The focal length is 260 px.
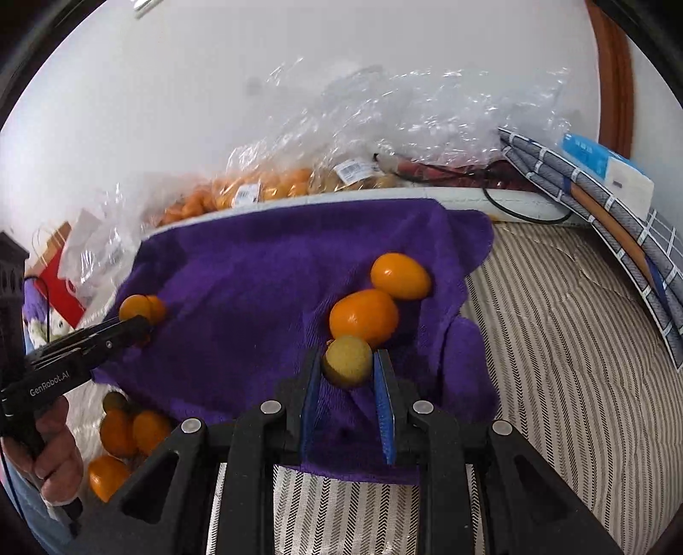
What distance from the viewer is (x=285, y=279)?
223mm

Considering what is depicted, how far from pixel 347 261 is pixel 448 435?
17.0cm

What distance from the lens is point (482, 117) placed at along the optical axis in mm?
238

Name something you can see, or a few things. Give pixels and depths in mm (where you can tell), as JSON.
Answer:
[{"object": "small yellow-brown fruit", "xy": [347, 360], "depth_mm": 117}, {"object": "blue-white box", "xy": [606, 167]}]

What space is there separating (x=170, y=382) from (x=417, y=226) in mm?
240

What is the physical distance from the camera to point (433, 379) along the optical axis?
12.3 centimetres

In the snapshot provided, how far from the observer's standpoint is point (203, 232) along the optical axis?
0.28m

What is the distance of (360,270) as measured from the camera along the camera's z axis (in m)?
0.20

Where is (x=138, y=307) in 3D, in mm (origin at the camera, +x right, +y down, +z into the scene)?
(-193, 16, 187)

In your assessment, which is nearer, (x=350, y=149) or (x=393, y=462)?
(x=393, y=462)

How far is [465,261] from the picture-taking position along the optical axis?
0.656 ft

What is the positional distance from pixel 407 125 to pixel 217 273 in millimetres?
296

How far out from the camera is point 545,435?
100 millimetres

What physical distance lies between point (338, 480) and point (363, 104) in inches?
15.80

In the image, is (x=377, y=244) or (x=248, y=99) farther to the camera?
(x=248, y=99)

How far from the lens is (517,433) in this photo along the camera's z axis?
0.06 m

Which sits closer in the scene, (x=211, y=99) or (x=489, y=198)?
(x=489, y=198)

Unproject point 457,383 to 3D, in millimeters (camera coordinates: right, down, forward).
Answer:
(51, 43, 109)
